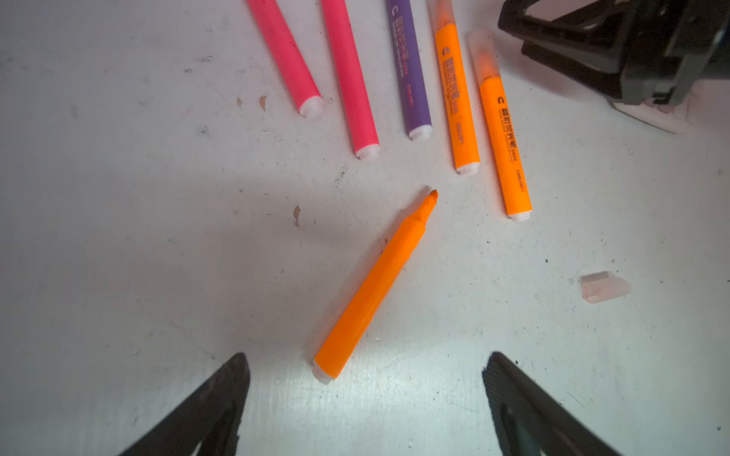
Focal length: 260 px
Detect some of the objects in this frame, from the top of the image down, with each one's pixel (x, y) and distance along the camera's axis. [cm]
- translucent marker cap: [483, 52], 19.6 cm
- pink marker: [301, 86], 14.1 cm
- pink marker: [354, 96], 15.0 cm
- purple marker: [418, 120], 16.2 cm
- orange marker: [462, 135], 17.2 cm
- orange marker: [518, 204], 17.8 cm
- orange marker: [341, 342], 13.4 cm

